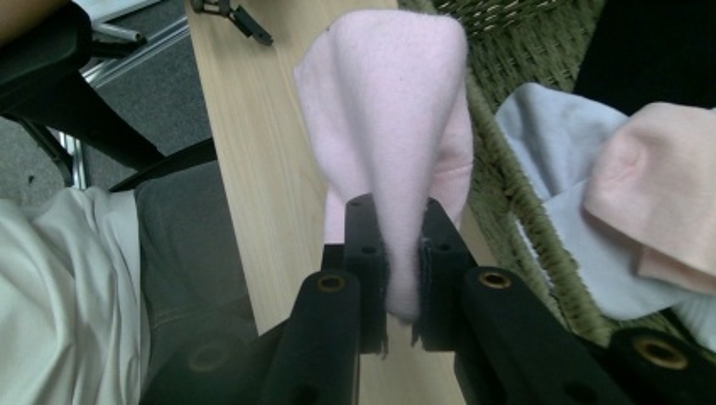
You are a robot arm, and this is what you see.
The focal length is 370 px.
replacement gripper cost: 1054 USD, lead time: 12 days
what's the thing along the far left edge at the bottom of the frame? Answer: White fabric, looks like clothing
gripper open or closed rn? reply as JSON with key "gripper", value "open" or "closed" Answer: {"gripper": "closed"}
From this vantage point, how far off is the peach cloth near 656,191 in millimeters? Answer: 195
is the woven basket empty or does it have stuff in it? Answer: It has some cloth items in it.
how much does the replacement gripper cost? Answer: 1054 USD
